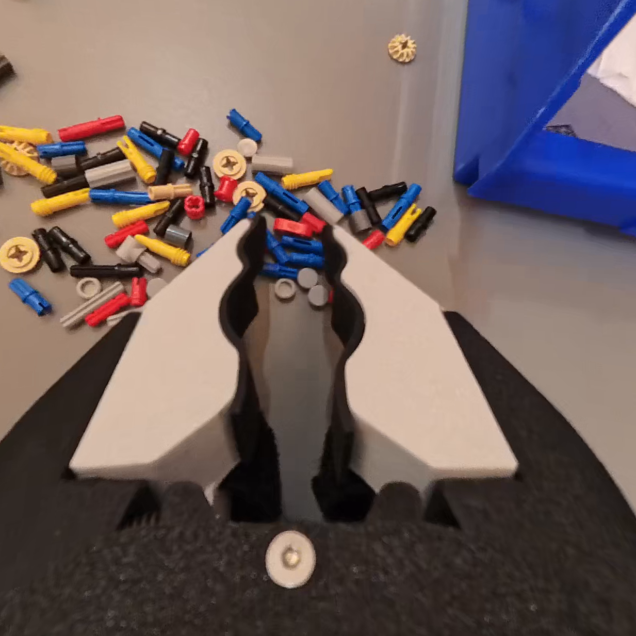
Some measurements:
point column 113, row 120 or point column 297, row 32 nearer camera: point column 113, row 120
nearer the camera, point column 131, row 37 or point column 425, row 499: point column 425, row 499
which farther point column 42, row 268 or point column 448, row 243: point column 448, row 243
